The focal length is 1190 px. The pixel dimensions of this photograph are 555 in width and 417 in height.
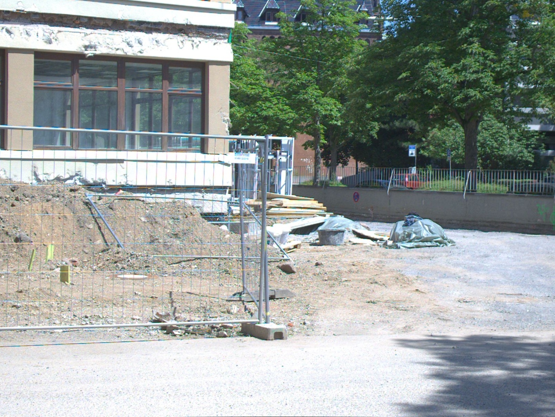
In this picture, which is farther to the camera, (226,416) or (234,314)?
(234,314)

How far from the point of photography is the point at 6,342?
1113cm

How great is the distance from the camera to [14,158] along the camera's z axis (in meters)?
30.3

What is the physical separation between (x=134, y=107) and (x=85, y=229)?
1254cm

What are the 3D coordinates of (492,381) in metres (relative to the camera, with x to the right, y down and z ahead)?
(1.73, 1.38, 9.58)

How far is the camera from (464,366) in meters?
10.4

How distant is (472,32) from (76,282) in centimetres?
2846

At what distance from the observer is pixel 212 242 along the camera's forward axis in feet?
68.7

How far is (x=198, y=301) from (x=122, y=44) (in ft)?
58.5

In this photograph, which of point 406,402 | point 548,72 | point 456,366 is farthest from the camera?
point 548,72

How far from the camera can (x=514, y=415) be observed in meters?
8.18

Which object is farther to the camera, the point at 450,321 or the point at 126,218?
the point at 126,218

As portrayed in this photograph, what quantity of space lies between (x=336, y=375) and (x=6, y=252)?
10801 mm

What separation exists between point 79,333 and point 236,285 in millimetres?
5237

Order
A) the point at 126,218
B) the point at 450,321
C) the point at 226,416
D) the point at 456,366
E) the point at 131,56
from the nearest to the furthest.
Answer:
the point at 226,416 < the point at 456,366 < the point at 450,321 < the point at 126,218 < the point at 131,56

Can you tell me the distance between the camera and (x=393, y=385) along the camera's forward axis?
9.32 meters

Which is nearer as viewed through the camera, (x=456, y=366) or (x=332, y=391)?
(x=332, y=391)

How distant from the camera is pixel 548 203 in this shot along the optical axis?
3575cm

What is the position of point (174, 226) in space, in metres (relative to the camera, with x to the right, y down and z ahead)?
(-1.83, 0.32, 21.18)

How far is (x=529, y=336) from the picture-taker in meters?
12.6

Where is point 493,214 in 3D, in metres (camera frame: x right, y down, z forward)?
(6.89, 0.19, 37.85)

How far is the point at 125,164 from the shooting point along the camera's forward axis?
31965mm

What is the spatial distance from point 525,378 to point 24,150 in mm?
22554
